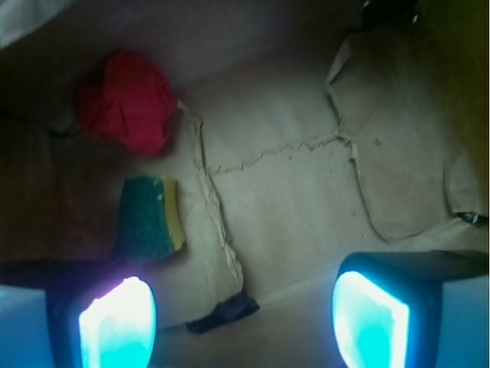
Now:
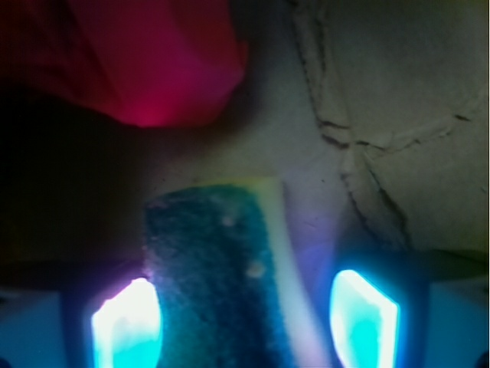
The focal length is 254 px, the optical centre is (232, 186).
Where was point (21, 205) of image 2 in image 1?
[76, 180]
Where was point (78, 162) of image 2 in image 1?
[104, 166]
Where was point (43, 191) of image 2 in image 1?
[86, 175]
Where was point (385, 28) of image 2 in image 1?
[222, 131]
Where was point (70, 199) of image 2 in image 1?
[98, 180]
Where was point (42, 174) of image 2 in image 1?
[87, 169]
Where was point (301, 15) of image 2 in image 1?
[194, 123]
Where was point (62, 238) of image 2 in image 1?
[92, 195]
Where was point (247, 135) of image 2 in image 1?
[170, 163]
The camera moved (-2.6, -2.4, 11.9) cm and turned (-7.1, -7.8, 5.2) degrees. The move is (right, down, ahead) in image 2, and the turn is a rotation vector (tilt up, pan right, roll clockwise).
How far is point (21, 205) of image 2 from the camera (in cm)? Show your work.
In image 1: (76, 180)
Lens distortion: too large to triangulate
Estimated depth: about 7.0 cm
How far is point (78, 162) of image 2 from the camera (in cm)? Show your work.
In image 1: (104, 166)
Lens distortion: too large to triangulate
Estimated depth: about 7.1 cm
